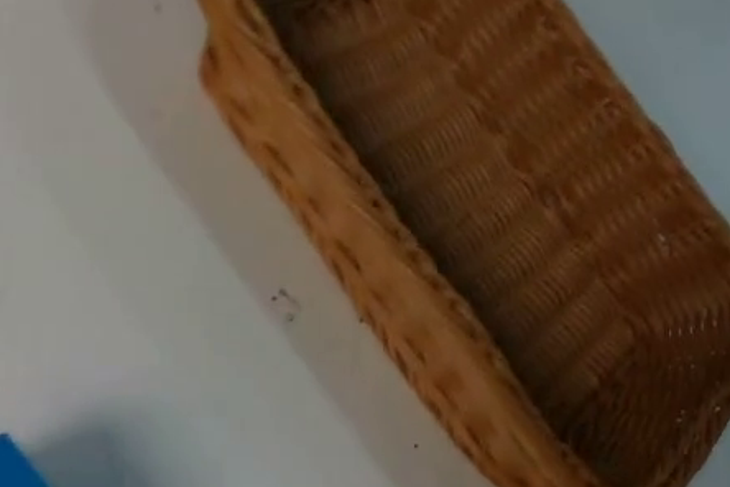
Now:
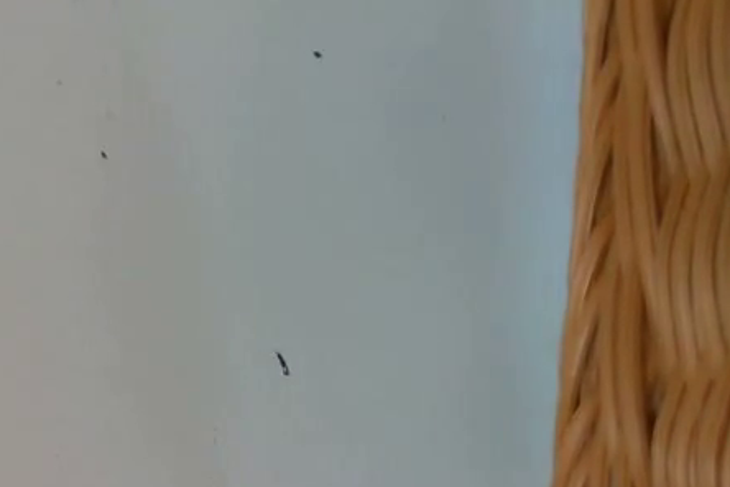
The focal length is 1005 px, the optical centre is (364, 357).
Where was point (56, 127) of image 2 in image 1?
[119, 107]
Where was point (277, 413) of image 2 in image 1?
[301, 248]
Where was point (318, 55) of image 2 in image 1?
hidden
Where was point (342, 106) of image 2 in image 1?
hidden
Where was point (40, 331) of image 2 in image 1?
[151, 219]
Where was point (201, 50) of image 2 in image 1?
[182, 49]
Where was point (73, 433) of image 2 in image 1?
[189, 273]
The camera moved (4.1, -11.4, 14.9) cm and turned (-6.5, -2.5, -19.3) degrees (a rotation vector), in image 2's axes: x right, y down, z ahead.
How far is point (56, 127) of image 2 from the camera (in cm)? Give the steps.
Same point in image 1: (119, 107)
Lens distortion: small
With the camera's turn undone = (119, 107) rotated by (6.5, 2.5, 19.3) degrees = (274, -76)
Parallax in x = 274 - 56 = 218 px
Pixels from centre = 274 - 364 = -90 px
Depth = (focal length * move right - pixels from centre * move ahead) / parallax = (1005 * 4.1 - (-90) * 14.9) / 218 = (4120.5 - (-1341)) / 218 = 5461.5 / 218 = 25.1 cm
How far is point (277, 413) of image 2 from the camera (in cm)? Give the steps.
Same point in image 1: (301, 248)
Lens distortion: small
With the camera's turn undone = (301, 248) rotated by (6.5, 2.5, 19.3) degrees = (403, 125)
Parallax in y = 125 - 413 = -288 px
Pixels from centre = 125 - 357 = -232 px
Depth = (focal length * move down - pixels from centre * move ahead) / parallax = (1005 * (-11.4) - (-232) * 14.9) / (-288) = (-11457 - (-3456.8)) / (-288) = -8000.2 / (-288) = 27.8 cm
